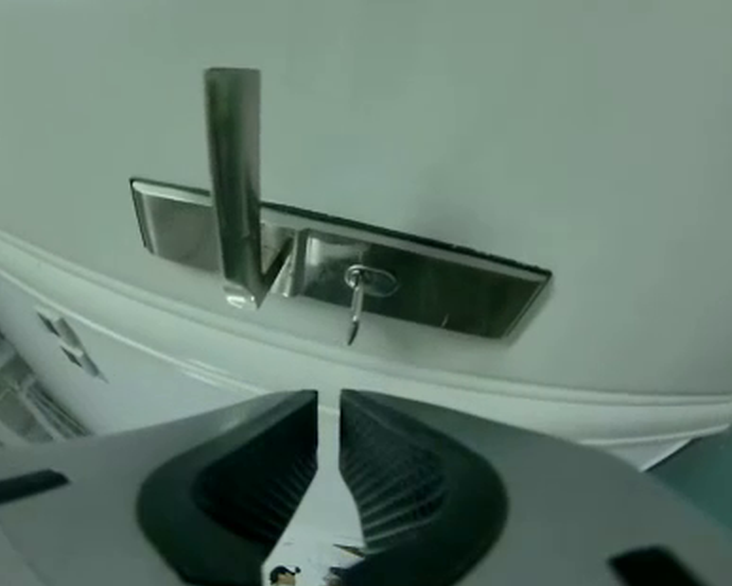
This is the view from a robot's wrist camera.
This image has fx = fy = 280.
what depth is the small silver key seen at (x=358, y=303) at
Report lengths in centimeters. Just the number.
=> 21.1
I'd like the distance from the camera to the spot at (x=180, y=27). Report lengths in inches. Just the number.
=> 4.0
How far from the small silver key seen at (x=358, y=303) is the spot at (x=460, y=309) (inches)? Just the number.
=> 3.0
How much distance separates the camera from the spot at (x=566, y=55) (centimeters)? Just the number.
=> 10.3
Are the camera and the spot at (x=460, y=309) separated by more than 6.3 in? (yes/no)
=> Yes.
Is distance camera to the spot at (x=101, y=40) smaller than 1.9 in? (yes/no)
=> No.
